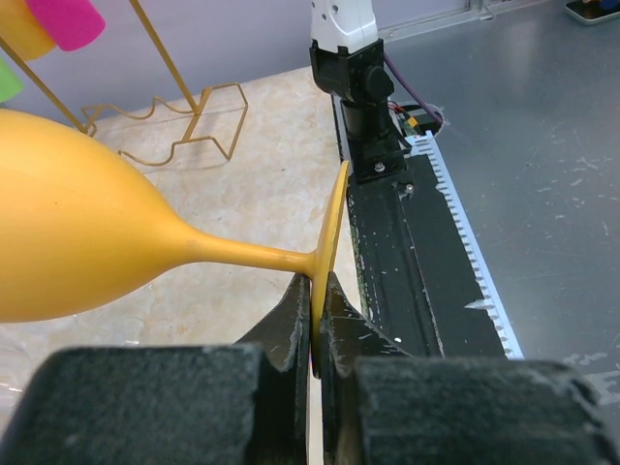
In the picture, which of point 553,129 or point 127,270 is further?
point 553,129

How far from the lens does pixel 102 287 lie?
12.5cm

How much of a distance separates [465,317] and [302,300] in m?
0.30

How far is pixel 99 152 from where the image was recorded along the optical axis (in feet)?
0.43

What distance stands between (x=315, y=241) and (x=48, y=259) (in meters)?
0.36

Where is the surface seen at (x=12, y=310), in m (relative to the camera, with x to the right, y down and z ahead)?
(-0.096, 0.024, 0.118)

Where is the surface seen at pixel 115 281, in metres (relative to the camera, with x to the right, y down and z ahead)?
(-0.067, 0.016, 0.126)

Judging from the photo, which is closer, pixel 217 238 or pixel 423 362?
pixel 423 362

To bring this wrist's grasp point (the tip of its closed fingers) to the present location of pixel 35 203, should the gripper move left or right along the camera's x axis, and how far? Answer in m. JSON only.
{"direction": "left", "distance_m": 0.083}

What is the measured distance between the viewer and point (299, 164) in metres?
0.56

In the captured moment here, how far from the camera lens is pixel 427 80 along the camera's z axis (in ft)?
2.00

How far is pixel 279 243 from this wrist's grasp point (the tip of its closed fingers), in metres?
0.33

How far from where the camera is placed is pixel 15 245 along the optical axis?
0.11 metres

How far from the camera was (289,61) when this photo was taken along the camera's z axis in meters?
0.78

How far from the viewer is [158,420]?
31mm

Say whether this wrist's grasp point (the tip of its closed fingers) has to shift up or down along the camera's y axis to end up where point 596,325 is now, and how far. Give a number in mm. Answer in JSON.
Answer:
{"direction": "down", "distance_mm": 62}

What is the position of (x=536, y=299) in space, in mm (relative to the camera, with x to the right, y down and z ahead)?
(211, 63, 357)

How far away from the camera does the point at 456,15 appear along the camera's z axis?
70.6 centimetres

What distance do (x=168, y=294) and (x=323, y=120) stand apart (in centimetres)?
35.5

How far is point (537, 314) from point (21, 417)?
0.40 m

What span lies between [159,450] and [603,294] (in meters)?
0.42

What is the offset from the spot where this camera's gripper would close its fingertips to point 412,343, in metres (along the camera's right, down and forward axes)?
(0.093, 0.087, 0.214)

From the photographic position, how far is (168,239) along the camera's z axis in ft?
0.42

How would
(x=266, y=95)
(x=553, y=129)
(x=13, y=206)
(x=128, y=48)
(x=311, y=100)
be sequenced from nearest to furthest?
1. (x=13, y=206)
2. (x=553, y=129)
3. (x=311, y=100)
4. (x=266, y=95)
5. (x=128, y=48)

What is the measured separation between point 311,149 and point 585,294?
1.279 ft

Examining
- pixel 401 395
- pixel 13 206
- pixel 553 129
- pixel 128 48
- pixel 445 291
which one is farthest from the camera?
pixel 128 48

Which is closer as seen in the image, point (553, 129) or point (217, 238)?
point (217, 238)
